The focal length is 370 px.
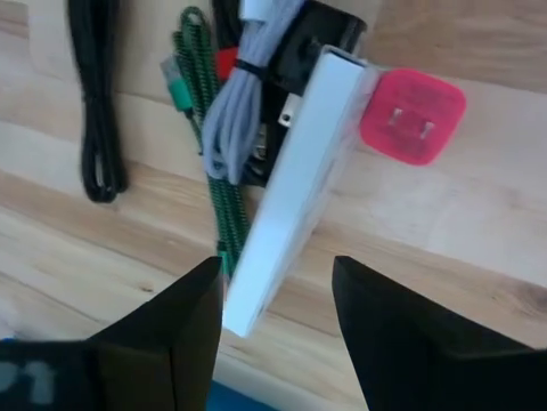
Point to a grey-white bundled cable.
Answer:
(247, 69)

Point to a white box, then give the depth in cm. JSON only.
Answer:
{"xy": [292, 187], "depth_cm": 12.9}

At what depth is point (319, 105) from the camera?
0.387 ft

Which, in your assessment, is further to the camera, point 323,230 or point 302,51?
point 323,230

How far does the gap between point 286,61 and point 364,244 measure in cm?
11.2

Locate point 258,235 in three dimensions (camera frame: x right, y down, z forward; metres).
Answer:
(-0.006, 0.011, 0.140)

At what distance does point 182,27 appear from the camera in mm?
196

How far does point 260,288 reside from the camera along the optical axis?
0.483 feet

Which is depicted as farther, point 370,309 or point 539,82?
point 539,82

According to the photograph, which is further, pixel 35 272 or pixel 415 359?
pixel 35 272

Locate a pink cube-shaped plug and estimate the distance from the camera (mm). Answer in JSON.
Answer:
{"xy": [413, 102], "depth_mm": 150}

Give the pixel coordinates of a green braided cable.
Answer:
(223, 199)

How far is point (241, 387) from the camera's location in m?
0.287

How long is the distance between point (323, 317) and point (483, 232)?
10.7cm

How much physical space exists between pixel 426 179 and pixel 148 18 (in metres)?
0.183

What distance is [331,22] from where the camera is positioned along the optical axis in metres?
0.160

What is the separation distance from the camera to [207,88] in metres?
0.200

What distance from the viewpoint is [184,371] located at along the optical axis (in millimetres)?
63

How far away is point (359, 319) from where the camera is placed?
8.9cm

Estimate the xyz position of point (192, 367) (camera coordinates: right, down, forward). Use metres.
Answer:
(-0.016, 0.031, 0.068)

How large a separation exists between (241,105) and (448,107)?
86 mm
